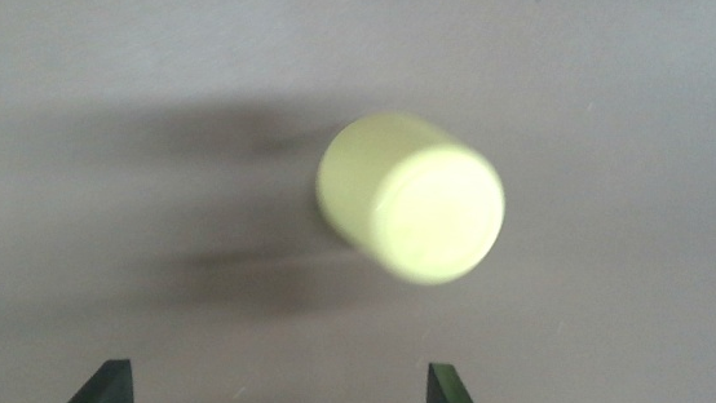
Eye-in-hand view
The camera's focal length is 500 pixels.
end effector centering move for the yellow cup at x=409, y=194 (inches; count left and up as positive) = [-1.8, 2.2]
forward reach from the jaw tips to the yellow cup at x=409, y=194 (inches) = 1.5
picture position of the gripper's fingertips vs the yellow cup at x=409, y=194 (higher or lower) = lower
